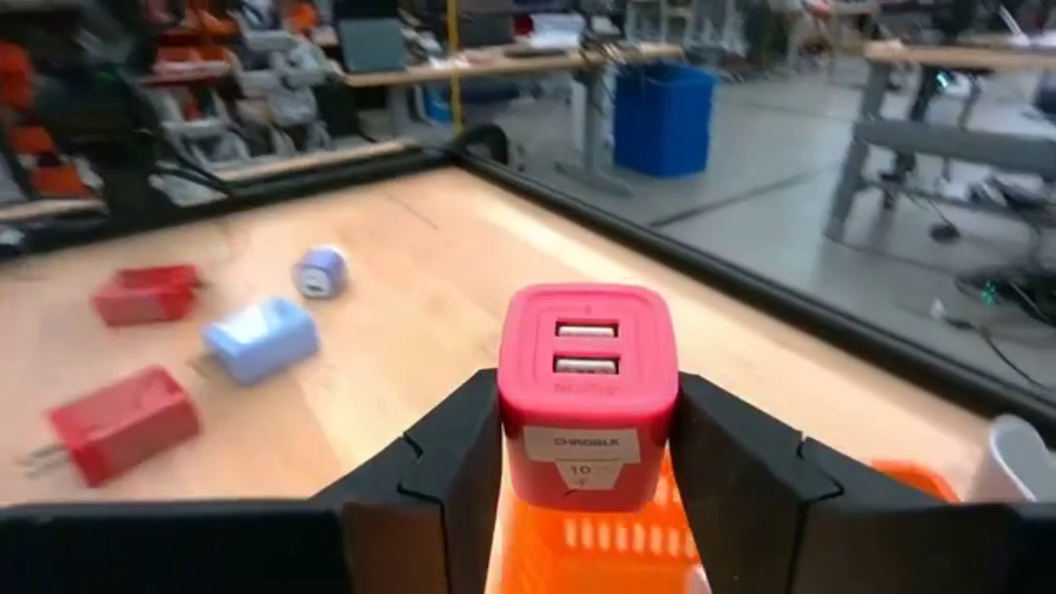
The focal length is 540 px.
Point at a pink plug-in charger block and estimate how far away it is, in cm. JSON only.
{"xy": [588, 363], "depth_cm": 10.1}
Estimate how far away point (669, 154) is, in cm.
326.9
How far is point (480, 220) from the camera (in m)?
0.561
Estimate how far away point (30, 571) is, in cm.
3.6
